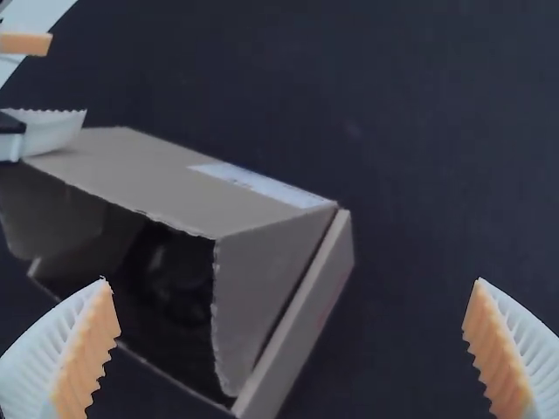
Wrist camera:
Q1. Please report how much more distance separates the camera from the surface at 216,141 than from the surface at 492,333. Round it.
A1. Looks like 31 cm.

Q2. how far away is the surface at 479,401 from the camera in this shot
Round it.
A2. The camera is 28 cm from the surface at 479,401.

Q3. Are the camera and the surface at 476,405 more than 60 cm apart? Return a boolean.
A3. False

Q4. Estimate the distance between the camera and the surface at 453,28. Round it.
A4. Its depth is about 44 cm.

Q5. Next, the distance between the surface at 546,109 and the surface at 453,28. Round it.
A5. My estimate is 13 cm.

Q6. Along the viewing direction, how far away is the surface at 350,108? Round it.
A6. That's 41 cm.

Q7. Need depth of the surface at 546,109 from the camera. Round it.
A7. Approximately 38 cm.

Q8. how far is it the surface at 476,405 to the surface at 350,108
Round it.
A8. Close to 27 cm.

